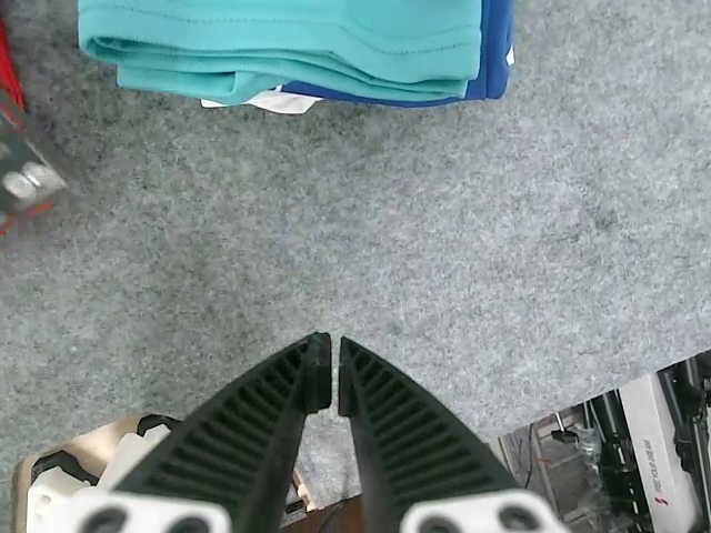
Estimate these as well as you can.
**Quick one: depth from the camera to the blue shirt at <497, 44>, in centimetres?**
Roughly 19.4 centimetres

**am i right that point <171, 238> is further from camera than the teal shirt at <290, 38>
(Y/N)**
Y

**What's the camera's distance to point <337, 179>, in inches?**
Roughly 9.8 inches

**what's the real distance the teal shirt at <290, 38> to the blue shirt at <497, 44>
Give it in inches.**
Roughly 3.1 inches

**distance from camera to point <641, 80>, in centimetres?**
Roughly 26.5 centimetres

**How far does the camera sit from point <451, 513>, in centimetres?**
Roughly 7.5 centimetres

